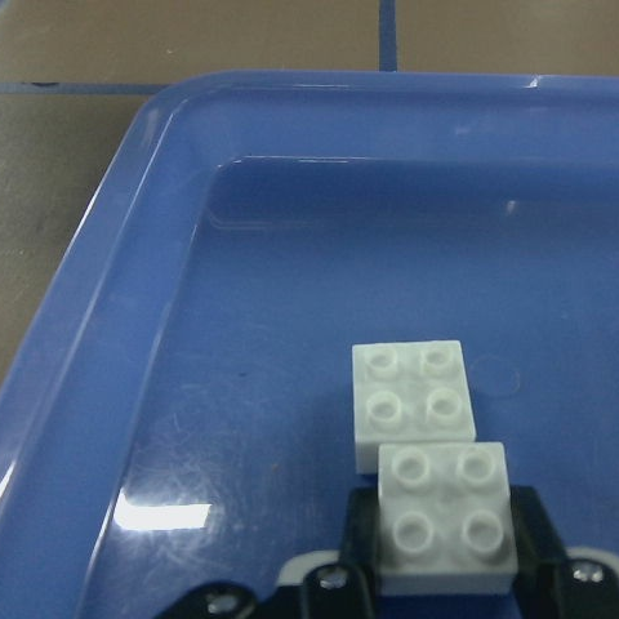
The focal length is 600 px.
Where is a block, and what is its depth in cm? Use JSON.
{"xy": [445, 525], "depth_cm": 13.9}
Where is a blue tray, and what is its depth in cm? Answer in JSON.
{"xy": [604, 232], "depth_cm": 23.7}
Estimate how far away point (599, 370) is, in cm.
19.4
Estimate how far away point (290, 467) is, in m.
0.170
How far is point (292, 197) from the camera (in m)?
0.247
